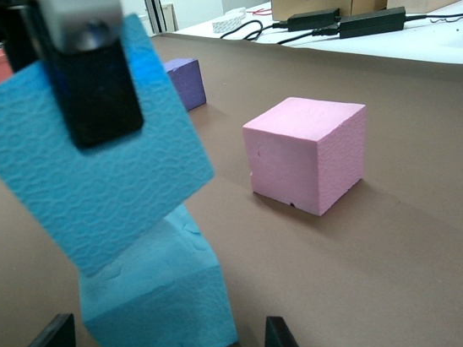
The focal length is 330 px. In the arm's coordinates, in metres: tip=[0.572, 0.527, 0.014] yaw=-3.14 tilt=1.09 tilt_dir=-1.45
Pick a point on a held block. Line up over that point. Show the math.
Held block: at (84, 177)
Where the gripper would land: (173, 322)
Gap right in the picture ≈ -0.005 m
Gap up in the picture ≈ -0.005 m, ignoring height (the point only appears above the landing spot because of the viewpoint)
Picture right, in the arm's axes = (cos(yaw), sin(yaw)) = (cos(-3.14), sin(-3.14)) = (-1.000, -0.002)
Picture up, in the arm's axes = (-sin(yaw), cos(yaw)) = (0.002, -1.000)
Move = gap right × picture right + gap up × picture up = -0.005 × (-1.000, -0.002) + (-0.005) × (0.002, -1.000) = (0.005, 0.005) m
New position = tip + move = (0.572, 0.527) + (0.005, 0.005) = (0.577, 0.532) m
Distance to move = √(0.005² + 0.005²) = 0.007 m
Lined up before the move (within 0.02 m)? 0.007 < 0.02, so yes
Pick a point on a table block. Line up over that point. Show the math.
Table block: at (159, 317)
Where the gripper would land: (173, 322)
Gap right in the picture ≈ -0.001 m
Gap up in the picture ≈ -0.009 m
Picture right, in the arm's axes = (cos(yaw), sin(yaw)) = (cos(-3.14), sin(-3.14)) = (-1.000, -0.002)
Picture up, in the arm's axes = (-sin(yaw), cos(yaw)) = (0.002, -1.000)
Move = gap right × picture right + gap up × picture up = -0.001 × (-1.000, -0.002) + (-0.009) × (0.002, -1.000) = (0.001, 0.009) m
New position = tip + move = (0.572, 0.527) + (0.001, 0.009) = (0.573, 0.536) m
Distance to move = √(0.001² + 0.009²) = 0.009 m
Lined up before the move (within 0.02 m)? 0.009 < 0.02, so yes
